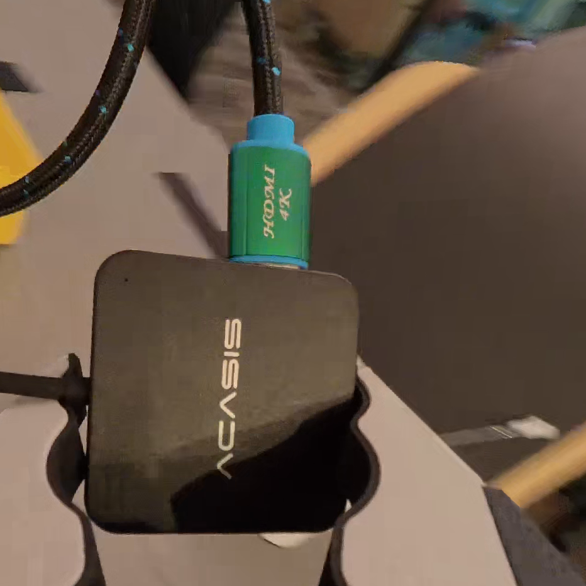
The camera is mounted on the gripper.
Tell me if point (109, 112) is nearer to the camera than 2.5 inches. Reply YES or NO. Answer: NO.
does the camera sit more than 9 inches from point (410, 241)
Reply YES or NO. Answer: YES.
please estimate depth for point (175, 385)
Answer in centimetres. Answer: 10.5 centimetres.
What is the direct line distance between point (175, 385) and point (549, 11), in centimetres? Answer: 689.9 centimetres.
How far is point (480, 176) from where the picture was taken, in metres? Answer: 0.460 metres.
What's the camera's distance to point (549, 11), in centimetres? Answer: 609.0 centimetres.
